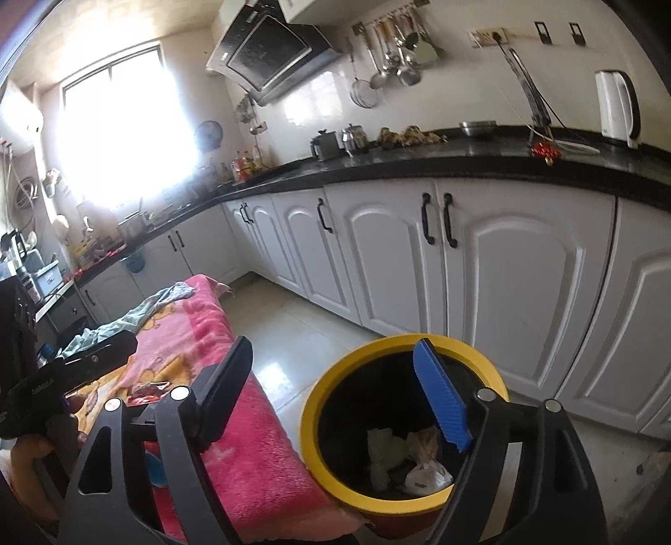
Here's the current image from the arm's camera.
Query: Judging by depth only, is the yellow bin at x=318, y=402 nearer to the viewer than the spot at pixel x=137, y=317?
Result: yep
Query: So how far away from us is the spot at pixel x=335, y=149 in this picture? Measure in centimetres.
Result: about 129.3 centimeters
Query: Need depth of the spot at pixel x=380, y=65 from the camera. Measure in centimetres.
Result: about 86.8 centimeters
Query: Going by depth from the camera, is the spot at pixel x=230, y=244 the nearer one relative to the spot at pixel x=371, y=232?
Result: nope
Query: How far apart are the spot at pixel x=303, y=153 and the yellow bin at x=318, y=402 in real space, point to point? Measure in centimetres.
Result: about 166.0 centimeters
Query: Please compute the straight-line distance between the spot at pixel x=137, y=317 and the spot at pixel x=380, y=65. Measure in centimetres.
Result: about 136.9 centimeters
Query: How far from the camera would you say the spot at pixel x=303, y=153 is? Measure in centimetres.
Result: about 162.4 centimeters
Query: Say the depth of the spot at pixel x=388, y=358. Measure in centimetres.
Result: about 38.8 centimeters
